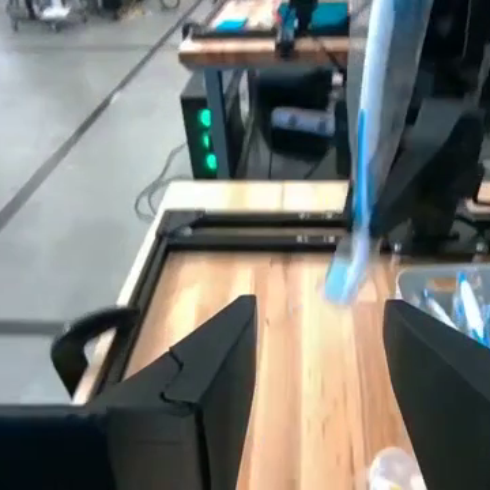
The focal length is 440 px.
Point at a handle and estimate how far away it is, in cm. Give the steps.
Pixel: (116, 317)
Opposite edges: (58, 373), (114, 308)
Size in pixels = √((114 − 58)² + (373 − 308)²) = 86 px
Real size ≈ 8.6 cm
Distance = focal length × real size ÷ size in pixels = 440 × 8.6 ÷ 86 = 44.0 cm
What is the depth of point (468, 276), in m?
0.481
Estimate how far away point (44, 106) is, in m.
3.410
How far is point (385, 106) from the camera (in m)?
0.188
